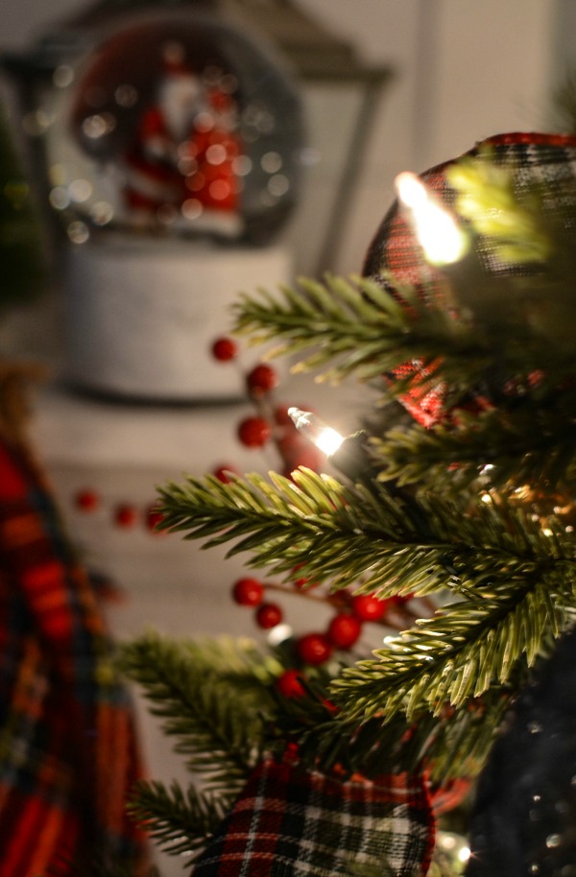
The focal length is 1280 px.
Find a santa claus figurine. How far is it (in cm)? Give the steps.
Location: (185, 155)
Endpoints: (180, 46), (187, 228)
Size in the image = √((187 - 180)² + (228 - 46)²) = 182 px
Actual size ≈ 7.3 cm
Depth = focal length · actual size / size in the image = 1280 · 7.3 / 182 = 51.3 cm
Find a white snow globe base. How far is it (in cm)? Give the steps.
Location: (159, 317)
Endpoints: (67, 347), (290, 271)
Size in the image = √((290 - 67)² + (347 - 271)²) = 236 px
Actual size ≈ 8.8 cm
Depth = focal length · actual size / size in the image = 1280 · 8.8 / 236 = 47.7 cm
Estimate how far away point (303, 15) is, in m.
0.629
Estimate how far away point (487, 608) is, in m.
0.157
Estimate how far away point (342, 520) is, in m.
0.159
